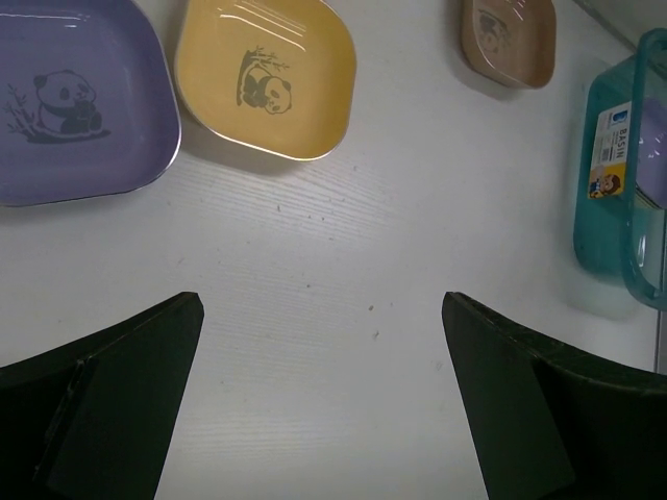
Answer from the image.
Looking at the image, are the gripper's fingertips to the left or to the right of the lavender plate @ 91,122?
right
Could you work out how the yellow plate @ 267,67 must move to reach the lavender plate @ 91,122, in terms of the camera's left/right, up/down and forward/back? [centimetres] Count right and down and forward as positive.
(-11.2, 6.7, -6.2)
